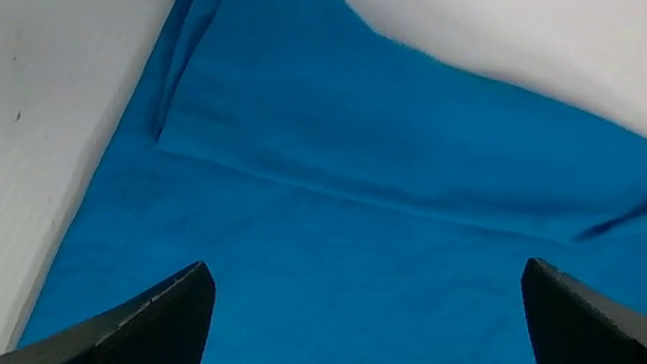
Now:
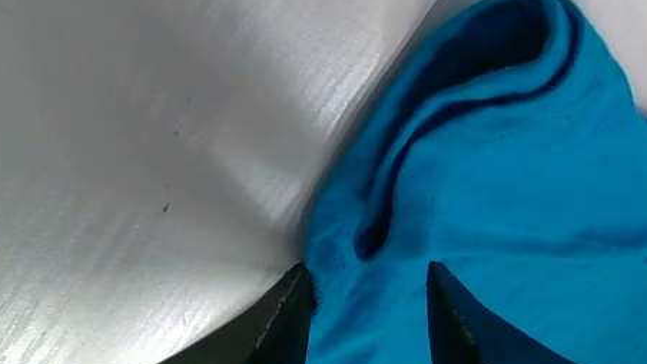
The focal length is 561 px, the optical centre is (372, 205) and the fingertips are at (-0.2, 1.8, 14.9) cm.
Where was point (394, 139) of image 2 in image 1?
[169, 66]
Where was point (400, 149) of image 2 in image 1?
[178, 69]
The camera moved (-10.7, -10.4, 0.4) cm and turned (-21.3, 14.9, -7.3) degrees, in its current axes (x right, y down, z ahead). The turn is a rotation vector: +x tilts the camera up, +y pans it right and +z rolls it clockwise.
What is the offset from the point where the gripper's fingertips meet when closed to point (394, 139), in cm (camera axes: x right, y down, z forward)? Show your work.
In image 1: (169, 66)
Lens distortion: small
Without the rotation = (169, 66) rotated by (21.3, -14.9, 7.3) degrees = (-45, -290)
Shift in x = -45 - 394 = -439 px
Pixels from centre = -45 - 372 = -417 px
Depth = (focal length × move right - pixels from centre × move ahead) / shift = (561 × (-10.7) - (-417) × 0.4) / (-439) = (-6002.7 - (-166.8)) / (-439) = -5835.9 / (-439) = 13.3 cm
Right of the camera = (x - centre x) × depth / focal length = (394 - 372) × 13.3 / 561 = 0.5 cm
Down from the camera = (y - centre y) × depth / focal length = (139 - 205) × 13.3 / 561 = -1.6 cm
Offset = (right, down, depth) - fingertips = (0.5, -1.6, 13.3) - (-0.2, 1.8, 14.9) = (0.7, -3.4, -1.6) cm
Is that point where the fingertips would close? no
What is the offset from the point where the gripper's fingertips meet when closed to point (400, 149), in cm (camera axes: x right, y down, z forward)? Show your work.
In image 1: (178, 69)
Lens distortion: small
Without the rotation = (178, 69) rotated by (21.3, -14.9, 7.3) degrees = (-31, -281)
Shift in x = -31 - 400 = -431 px
Pixels from centre = -31 - 372 = -403 px
Depth = (focal length × move right - pixels from centre × move ahead) / shift = (561 × (-10.7) - (-403) × 0.4) / (-431) = (-6002.7 - (-161.2)) / (-431) = -5841.5 / (-431) = 13.6 cm
Right of the camera = (x - centre x) × depth / focal length = (400 - 372) × 13.6 / 561 = 0.7 cm
Down from the camera = (y - centre y) × depth / focal length = (149 - 205) × 13.6 / 561 = -1.4 cm
Offset = (right, down, depth) - fingertips = (0.7, -1.4, 13.6) - (-0.2, 1.8, 14.9) = (0.9, -3.2, -1.3) cm
Is that point where the fingertips would close? no
